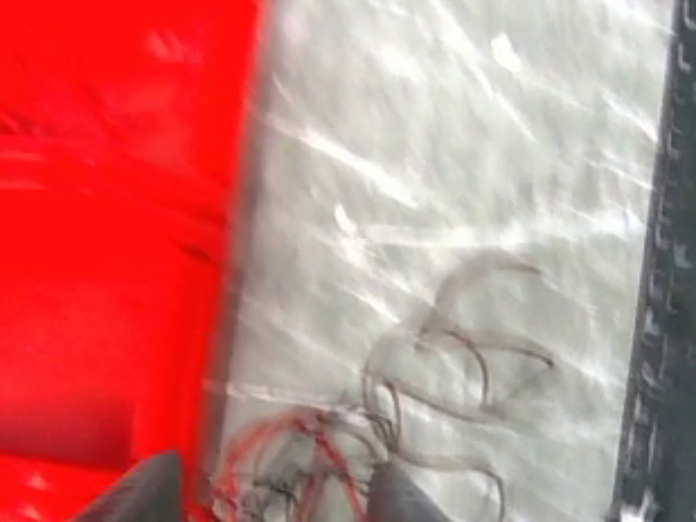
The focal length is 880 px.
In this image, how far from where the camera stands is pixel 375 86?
16.61 inches

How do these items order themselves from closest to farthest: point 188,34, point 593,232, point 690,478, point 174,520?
point 174,520, point 690,478, point 593,232, point 188,34

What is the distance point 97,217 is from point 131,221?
14mm

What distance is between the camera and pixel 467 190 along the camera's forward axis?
15.96 inches

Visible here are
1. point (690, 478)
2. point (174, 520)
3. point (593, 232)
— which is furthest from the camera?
point (593, 232)

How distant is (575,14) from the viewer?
42.3cm

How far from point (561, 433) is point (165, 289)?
17.7 centimetres

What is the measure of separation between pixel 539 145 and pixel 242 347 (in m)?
0.161

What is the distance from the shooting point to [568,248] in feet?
1.297

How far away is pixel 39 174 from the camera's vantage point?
1.094ft

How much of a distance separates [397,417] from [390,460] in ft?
0.062

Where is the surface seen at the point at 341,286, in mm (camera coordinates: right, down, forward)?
(-3, 12, 398)

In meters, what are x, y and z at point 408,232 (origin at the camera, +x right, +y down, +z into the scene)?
(0.027, -0.012, 0.403)

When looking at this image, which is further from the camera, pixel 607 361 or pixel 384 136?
pixel 384 136

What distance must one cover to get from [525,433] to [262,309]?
12.8cm

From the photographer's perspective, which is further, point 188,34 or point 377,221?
point 188,34

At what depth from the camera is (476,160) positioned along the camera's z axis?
1.341 ft

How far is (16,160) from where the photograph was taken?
1.101 feet

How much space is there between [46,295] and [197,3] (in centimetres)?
15.4

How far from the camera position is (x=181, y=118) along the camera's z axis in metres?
0.424

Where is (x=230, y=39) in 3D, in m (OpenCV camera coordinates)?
(-0.051, -0.094, 0.391)

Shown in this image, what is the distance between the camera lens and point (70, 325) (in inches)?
15.77

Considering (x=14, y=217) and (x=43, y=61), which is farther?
(x=43, y=61)
